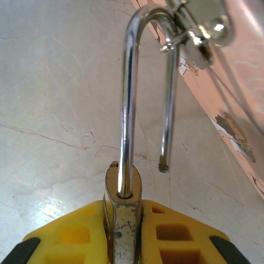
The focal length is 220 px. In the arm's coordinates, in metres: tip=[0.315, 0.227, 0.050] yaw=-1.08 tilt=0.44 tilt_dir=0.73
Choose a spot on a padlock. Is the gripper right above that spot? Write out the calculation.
Padlock: at (123, 184)
Spot straight below the gripper: (123, 214)
Offset right in the image: about 0.003 m
Offset up in the image: about 0.020 m
Image right, in the arm's axes = (cos(yaw), sin(yaw)) = (cos(-1.08), sin(-1.08)) = (0.471, -0.882)
Image up, in the arm's axes = (-sin(yaw), cos(yaw)) = (0.882, 0.471)
Move = offset right * image right + offset up * image up = 0.003 * (0.471, -0.882) + 0.020 * (0.882, 0.471) = (0.019, 0.007) m
New position = tip + move = (0.315, 0.227) + (0.019, 0.007) = (0.334, 0.234) m
Length of the move = sqrt(0.019^2 + 0.007^2) = 0.02025 m
Lined up (within 0.02 m)? 0.02025 >= 0.02, so no
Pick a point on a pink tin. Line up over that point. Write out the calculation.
Pink tin: at (255, 82)
Spot straight below the gripper: (123, 214)
Offset right in the image: about 0.035 m
Offset up in the image: about 0.047 m
Image right, in the arm's axes = (cos(yaw), sin(yaw)) = (cos(-1.08), sin(-1.08)) = (0.471, -0.882)
Image up, in the arm's axes = (-sin(yaw), cos(yaw)) = (0.882, 0.471)
Move = offset right * image right + offset up * image up = 0.035 * (0.471, -0.882) + 0.047 * (0.882, 0.471) = (0.058, -0.009) m
New position = tip + move = (0.315, 0.227) + (0.058, -0.009) = (0.373, 0.218) m
Length of the move = sqrt(0.058^2 + (-0.009)^2) = 0.059 m
Already lined up (within 0.02 m)? 0.059 >= 0.02, so no
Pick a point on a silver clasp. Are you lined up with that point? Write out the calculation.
Silver clasp: at (197, 33)
Spot straight below the gripper: (123, 214)
Offset right in the image: about 0.023 m
Offset up in the image: about 0.062 m
Image right, in the arm's axes = (cos(yaw), sin(yaw)) = (cos(-1.08), sin(-1.08)) = (0.471, -0.882)
Image up, in the arm's axes = (-sin(yaw), cos(yaw)) = (0.882, 0.471)
Move = offset right * image right + offset up * image up = 0.023 * (0.471, -0.882) + 0.062 * (0.882, 0.471) = (0.066, 0.009) m
New position = tip + move = (0.315, 0.227) + (0.066, 0.009) = (0.381, 0.236) m
Length of the move = sqrt(0.066^2 + 0.009^2) = 0.067 m
Lined up (within 0.02 m)? 0.067 >= 0.02, so no
